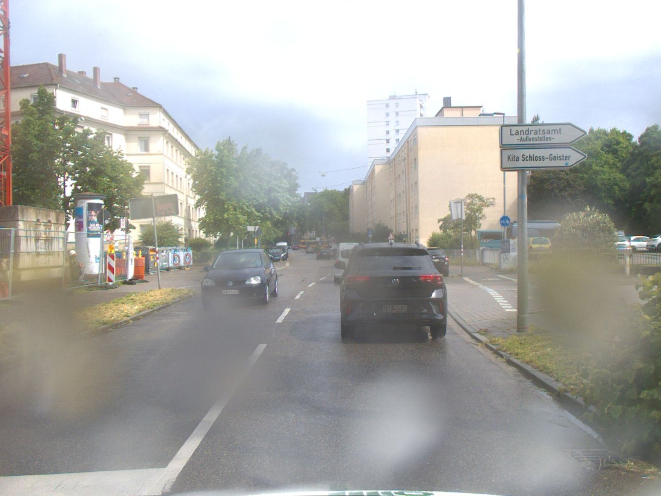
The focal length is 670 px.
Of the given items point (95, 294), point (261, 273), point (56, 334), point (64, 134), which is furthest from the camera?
point (64, 134)

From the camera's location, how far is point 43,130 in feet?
112

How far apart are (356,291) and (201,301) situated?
33.1ft

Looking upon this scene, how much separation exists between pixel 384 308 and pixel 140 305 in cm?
952

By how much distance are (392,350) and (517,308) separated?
5.54m

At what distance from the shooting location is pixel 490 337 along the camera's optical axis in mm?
10317

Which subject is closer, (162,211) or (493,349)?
(493,349)

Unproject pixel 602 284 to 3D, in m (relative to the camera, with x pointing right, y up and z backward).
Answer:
(9.13, -1.17, -22.18)

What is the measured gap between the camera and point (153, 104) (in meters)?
72.9

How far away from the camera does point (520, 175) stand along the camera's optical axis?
11.4m

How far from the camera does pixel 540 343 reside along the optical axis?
9.62 m

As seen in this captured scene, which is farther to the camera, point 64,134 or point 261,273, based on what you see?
point 64,134

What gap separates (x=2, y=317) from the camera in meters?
15.1

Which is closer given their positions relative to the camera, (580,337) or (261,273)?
(580,337)

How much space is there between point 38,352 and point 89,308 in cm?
629

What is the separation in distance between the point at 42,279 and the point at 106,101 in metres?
48.7

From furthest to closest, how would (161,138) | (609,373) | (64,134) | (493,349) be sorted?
(161,138) → (64,134) → (493,349) → (609,373)

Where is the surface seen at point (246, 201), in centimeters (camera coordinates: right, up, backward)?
(-751, 402, -5989)

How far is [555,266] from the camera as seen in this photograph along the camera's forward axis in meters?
31.7

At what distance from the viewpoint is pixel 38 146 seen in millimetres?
32772

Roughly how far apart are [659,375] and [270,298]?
13.9m

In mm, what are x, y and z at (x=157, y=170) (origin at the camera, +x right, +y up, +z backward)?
(-18640, 8009, -72434)

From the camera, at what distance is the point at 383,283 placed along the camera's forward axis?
10102mm
